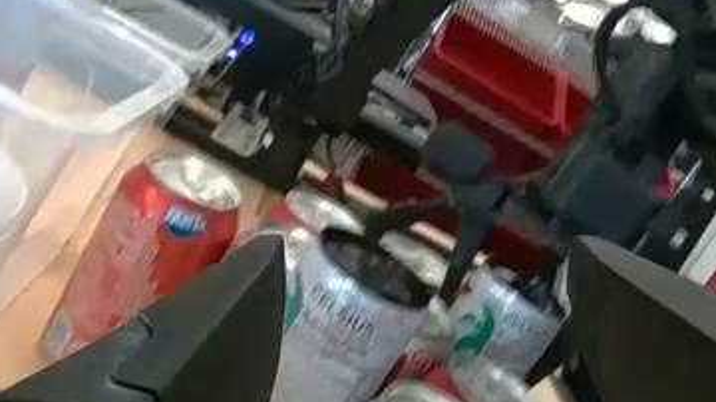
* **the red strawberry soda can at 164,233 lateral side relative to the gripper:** left
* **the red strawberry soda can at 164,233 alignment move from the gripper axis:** 111 mm left and 89 mm down
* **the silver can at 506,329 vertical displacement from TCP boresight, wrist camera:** 151 mm down
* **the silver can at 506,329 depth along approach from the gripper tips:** 193 mm
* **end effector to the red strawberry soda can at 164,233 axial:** 181 mm
